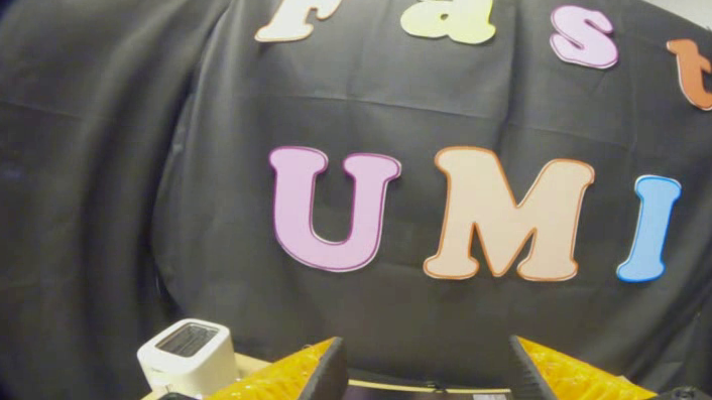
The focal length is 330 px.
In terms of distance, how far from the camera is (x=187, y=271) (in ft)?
2.78

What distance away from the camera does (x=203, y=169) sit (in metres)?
0.82

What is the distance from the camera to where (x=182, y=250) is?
0.84 meters

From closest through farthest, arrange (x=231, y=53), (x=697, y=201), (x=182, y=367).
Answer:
(x=182, y=367) < (x=697, y=201) < (x=231, y=53)

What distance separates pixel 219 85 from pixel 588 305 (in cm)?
115.1

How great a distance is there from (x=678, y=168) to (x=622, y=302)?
41.9 centimetres

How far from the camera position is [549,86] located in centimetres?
60.0

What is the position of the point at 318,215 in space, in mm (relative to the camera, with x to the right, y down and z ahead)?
(-87, 38, 747)

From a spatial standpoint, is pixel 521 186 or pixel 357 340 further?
pixel 357 340

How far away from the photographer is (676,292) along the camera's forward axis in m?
0.51

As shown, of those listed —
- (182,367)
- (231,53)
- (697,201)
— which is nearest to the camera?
(182,367)

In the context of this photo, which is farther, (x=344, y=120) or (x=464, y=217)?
(x=344, y=120)

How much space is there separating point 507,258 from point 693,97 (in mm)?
744

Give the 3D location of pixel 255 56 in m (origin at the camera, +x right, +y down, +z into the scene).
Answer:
(-0.299, -0.443, 0.803)

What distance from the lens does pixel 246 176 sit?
79.6 cm

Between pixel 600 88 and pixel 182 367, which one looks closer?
pixel 182 367

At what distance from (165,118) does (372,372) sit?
94.4 cm

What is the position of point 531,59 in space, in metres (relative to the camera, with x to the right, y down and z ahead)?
(0.376, -0.377, 0.608)

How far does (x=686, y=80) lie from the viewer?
0.48 m

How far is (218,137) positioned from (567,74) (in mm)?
879

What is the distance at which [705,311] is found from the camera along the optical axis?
0.49m

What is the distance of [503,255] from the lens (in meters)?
0.63

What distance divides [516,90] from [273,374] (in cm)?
72.8
